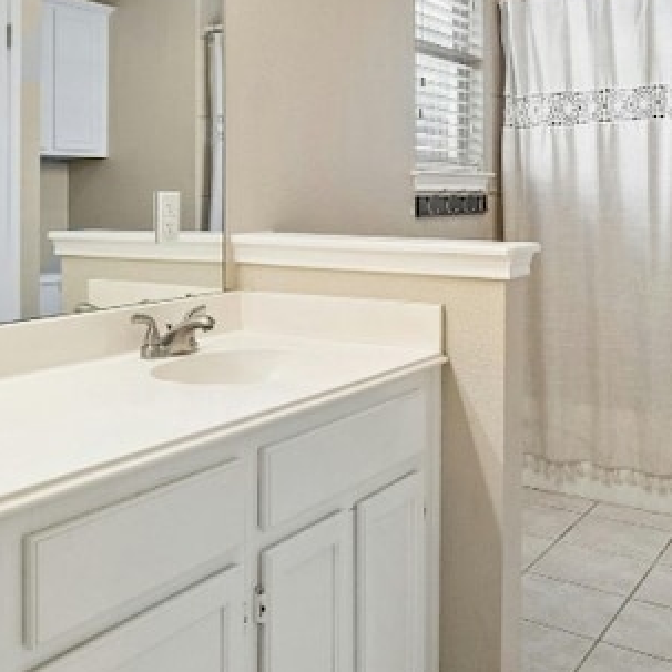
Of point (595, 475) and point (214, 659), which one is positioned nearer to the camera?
point (214, 659)

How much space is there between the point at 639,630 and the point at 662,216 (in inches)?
56.9

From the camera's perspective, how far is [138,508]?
4.07ft

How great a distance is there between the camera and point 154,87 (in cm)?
200

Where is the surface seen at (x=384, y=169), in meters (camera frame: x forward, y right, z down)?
(2.89, 0.16, -0.55)

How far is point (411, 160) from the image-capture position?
3046mm

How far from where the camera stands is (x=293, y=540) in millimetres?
1564

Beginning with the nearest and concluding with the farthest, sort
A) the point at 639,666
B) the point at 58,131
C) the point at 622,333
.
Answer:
the point at 58,131 < the point at 639,666 < the point at 622,333

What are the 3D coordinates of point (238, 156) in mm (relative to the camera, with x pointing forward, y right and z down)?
(2246, -251, -464)

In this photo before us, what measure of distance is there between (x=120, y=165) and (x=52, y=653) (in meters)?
1.11

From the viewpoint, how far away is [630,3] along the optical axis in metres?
3.22

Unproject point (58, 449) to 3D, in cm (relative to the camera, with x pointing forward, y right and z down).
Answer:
(122, -38, 15)

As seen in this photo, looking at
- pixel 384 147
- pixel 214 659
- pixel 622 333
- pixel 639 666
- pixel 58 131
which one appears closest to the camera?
pixel 214 659

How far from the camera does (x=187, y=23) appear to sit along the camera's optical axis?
6.72 ft

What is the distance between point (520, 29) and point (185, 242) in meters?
1.99

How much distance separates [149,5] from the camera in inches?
76.8

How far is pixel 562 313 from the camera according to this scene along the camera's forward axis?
353 cm

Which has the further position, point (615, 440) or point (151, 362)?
point (615, 440)

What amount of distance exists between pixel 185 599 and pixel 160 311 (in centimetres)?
85

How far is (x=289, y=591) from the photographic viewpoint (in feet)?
5.14

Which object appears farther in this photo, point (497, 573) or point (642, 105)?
point (642, 105)

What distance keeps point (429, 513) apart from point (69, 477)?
1.06 meters

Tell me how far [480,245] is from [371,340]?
33cm
